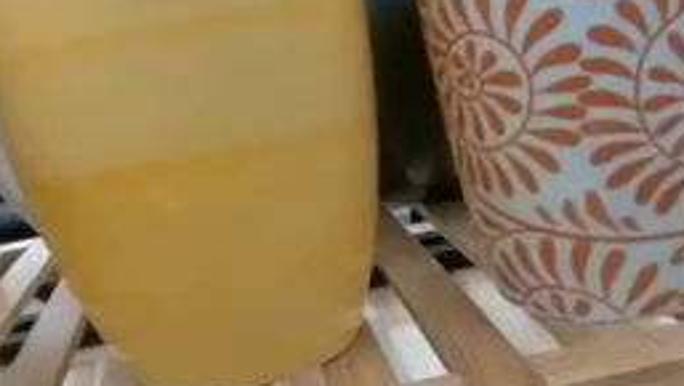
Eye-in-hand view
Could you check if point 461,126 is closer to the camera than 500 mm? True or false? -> True
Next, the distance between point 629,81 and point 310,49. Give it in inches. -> Approximately 2.5 in
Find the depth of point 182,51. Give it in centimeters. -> Approximately 16.3 cm
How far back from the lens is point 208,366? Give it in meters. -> Approximately 0.191 m
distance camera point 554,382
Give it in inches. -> Approximately 6.9 in
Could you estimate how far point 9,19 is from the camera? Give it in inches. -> Approximately 6.5 in
